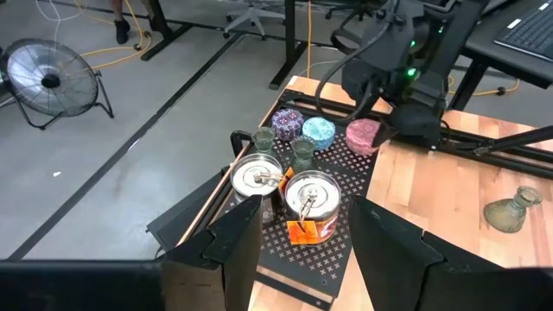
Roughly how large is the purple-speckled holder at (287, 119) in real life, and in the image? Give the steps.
Actual size ≈ 5.8 cm
Opposite edges: (272, 124), (302, 124)
Size in pixels = 302 − 272 = 30 px
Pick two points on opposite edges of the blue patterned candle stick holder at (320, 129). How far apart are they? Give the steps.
Actual size ≈ 6.7 cm
Opposite edges: (309, 118), (331, 145)
Size in pixels = √((331 − 309)² + (145 − 118)²) = 35 px
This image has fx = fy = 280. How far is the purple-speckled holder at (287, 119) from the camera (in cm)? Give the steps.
Distance from the camera = focal length × actual size ÷ size in pixels = 280 × 5.8 ÷ 30 = 54.1 cm
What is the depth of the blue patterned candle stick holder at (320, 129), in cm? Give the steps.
Distance from the camera = focal length × actual size ÷ size in pixels = 280 × 6.7 ÷ 35 = 53.6 cm
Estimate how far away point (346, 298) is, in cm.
49.7
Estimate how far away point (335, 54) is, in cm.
260.1
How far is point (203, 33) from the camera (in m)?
2.962
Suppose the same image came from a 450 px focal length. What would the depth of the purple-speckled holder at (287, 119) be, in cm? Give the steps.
Distance from the camera = focal length × actual size ÷ size in pixels = 450 × 5.8 ÷ 30 = 87.0 cm
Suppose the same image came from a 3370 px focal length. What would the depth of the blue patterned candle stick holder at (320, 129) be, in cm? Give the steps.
Distance from the camera = focal length × actual size ÷ size in pixels = 3370 × 6.7 ÷ 35 = 645.1 cm
